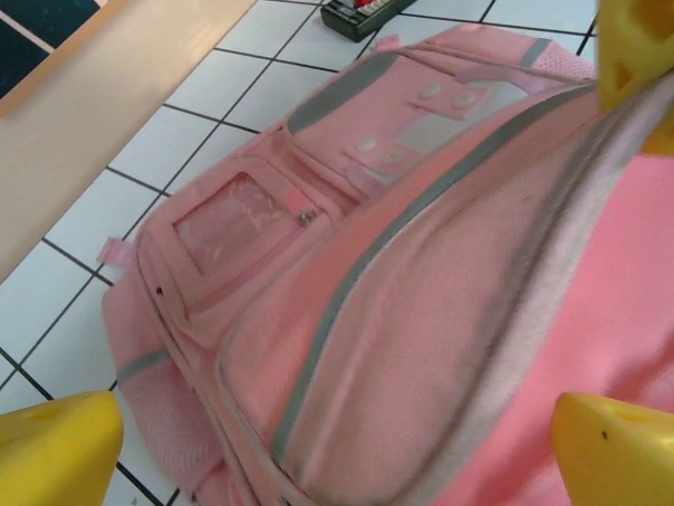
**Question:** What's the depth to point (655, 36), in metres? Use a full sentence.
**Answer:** Relative to the camera, point (655, 36) sits at a depth of 0.082 metres.

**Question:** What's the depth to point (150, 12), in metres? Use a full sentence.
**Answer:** Relative to the camera, point (150, 12) sits at a depth of 0.469 metres.

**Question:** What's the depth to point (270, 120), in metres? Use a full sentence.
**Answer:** Relative to the camera, point (270, 120) sits at a depth of 0.450 metres.

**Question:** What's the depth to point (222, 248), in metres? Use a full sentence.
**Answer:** Relative to the camera, point (222, 248) sits at a depth of 0.296 metres.

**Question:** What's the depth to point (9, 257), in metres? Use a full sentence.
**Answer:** Relative to the camera, point (9, 257) sits at a depth of 0.437 metres.

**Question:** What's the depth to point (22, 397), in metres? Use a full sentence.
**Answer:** Relative to the camera, point (22, 397) sits at a depth of 0.358 metres.

